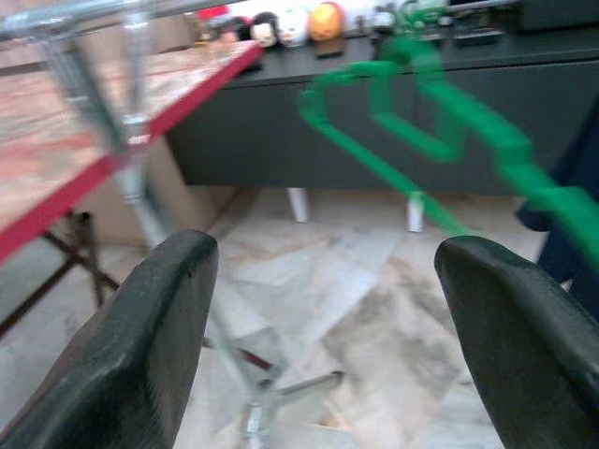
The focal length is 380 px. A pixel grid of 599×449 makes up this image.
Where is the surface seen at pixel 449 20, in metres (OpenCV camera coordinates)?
(0.388, -0.545, 1.006)

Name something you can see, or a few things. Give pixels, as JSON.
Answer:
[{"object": "green hanger", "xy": [413, 121]}]

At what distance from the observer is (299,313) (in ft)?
3.361

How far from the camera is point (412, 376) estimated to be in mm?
841

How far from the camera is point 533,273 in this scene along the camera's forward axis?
7.2 cm

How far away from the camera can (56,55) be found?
27.8 cm

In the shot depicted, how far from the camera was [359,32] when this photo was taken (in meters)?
1.154

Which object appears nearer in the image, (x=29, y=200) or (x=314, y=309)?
(x=29, y=200)

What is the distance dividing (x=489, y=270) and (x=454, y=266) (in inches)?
0.59

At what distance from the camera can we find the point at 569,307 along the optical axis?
6.3cm

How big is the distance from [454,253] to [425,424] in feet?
2.657

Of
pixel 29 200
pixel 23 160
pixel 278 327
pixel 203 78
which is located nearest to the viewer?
pixel 29 200

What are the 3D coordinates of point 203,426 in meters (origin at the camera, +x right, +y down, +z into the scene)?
(-0.222, 0.443, 0.819)

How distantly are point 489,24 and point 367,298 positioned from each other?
75.9 cm

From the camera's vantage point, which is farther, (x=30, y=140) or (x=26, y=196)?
(x=30, y=140)

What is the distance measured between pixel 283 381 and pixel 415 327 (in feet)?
1.139

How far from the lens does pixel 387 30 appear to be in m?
1.084

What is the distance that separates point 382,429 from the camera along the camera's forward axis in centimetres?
76.7
